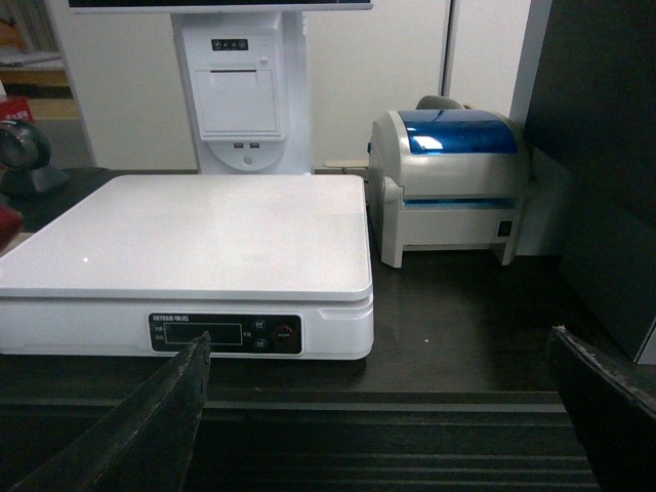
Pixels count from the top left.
Which is the more distant of pixel (629, 452) and pixel (215, 333)? Of pixel (629, 452) and pixel (215, 333), the more distant from the viewpoint is pixel (215, 333).
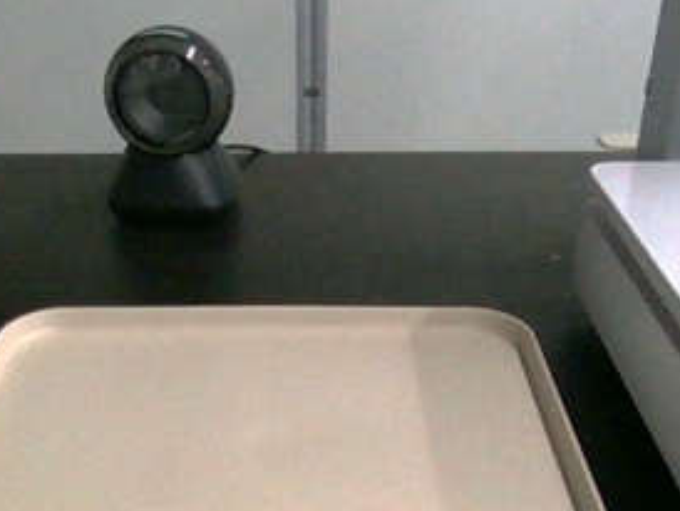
Which is the more distant of pixel (167, 53) and pixel (467, 346)? Of pixel (167, 53) and pixel (467, 346), the more distant from the viewpoint is pixel (167, 53).
